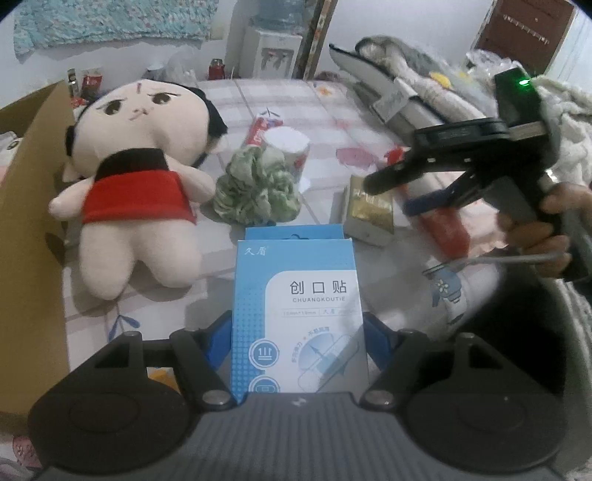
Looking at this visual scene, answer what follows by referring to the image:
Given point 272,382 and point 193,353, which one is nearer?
point 193,353

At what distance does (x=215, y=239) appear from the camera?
23.5 cm

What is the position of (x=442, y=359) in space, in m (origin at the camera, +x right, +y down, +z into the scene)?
(0.047, 0.035, 0.072)

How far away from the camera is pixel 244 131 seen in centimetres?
33.9

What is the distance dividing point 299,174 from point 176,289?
16.0cm

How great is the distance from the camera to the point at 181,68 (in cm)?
120.8

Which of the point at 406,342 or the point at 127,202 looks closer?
the point at 406,342

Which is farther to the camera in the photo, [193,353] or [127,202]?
[127,202]

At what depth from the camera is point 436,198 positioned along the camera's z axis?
23.5 cm

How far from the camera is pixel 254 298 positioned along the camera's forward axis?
0.123 meters

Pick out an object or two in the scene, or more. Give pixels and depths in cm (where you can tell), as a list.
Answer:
- white tissue roll (289,148): 24.1 cm
- green patterned scrunchie (257,192): 23.6 cm
- plush doll (137,178): 17.1 cm
- cardboard box (26,207)
- gold tissue pack (368,213): 24.9 cm

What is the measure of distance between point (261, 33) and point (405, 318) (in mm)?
1544

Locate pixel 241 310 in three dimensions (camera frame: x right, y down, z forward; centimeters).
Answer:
(-2.4, 2.9, 12.0)

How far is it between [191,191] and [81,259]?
0.102 m

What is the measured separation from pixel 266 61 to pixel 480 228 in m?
1.507

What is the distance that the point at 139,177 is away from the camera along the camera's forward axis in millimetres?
171

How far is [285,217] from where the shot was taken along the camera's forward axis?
0.215m

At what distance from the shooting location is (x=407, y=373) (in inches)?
2.49
